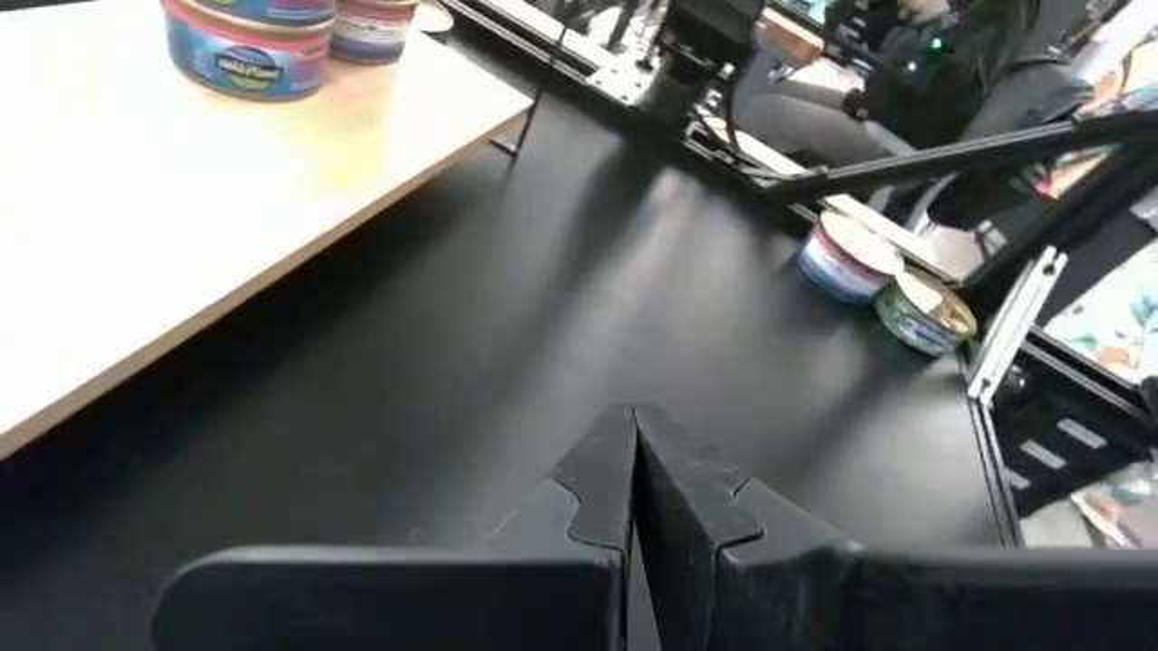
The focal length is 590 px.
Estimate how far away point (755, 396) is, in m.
0.39
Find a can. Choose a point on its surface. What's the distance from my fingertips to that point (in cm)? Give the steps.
Where the fingertips would meet: pixel (636, 433), depth ≈ 11.0 cm
Can: pixel (851, 261), depth ≈ 50.3 cm
Forward = object depth - fingertip depth = 50.3 - 11.0 = 39.3 cm
Right of the fingertips ≈ 22.1 cm
Down from the fingertips ≈ -8.0 cm
Distance = √(forward² + right² + down²) = √(39.3² + 22.1² + (-8.0)²) = 45.8 cm
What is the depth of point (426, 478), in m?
0.26
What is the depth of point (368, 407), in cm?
26.9
